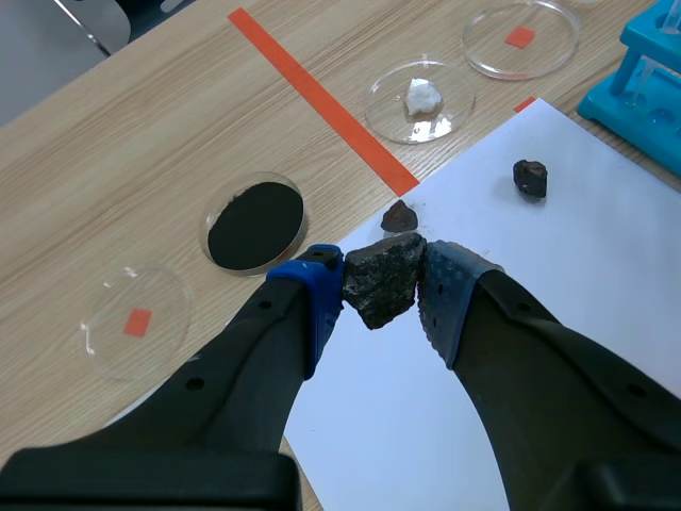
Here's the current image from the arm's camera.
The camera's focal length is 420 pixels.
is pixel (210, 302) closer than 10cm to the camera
No.
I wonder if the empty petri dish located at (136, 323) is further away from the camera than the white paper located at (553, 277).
Yes.
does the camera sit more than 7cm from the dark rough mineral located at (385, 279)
Yes.
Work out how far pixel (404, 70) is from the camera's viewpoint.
Maybe 36.8cm.
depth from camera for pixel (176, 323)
About 31.3cm from the camera.
